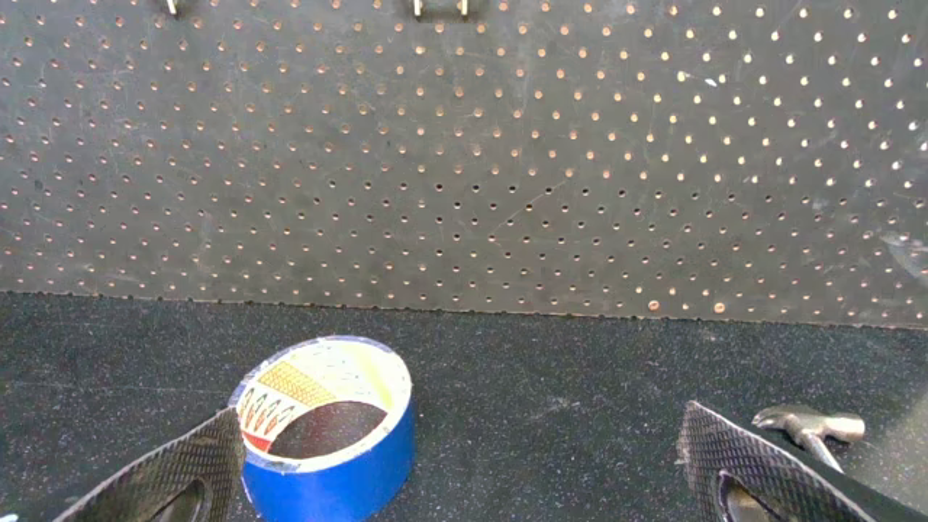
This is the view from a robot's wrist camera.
Would pushing the hammer @ (798, 419) toward the tape roll @ (321, 400) send it rightward in this image? -> no
If the arm must stay on the far side of the tape roll @ (321, 400) from the hammer @ (798, 419), which side of the tape roll @ (321, 400) should it be on, left or right? -> left
